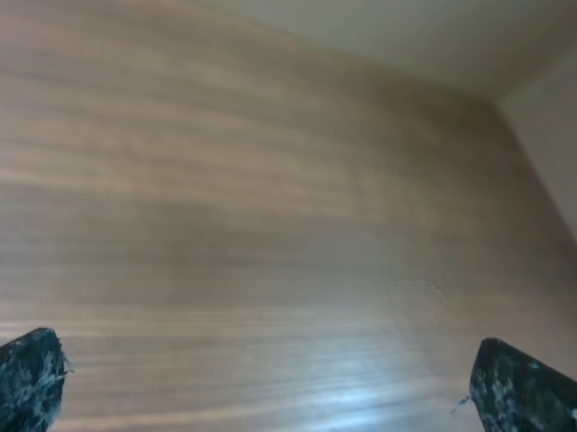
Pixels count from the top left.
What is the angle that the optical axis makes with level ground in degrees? 47 deg
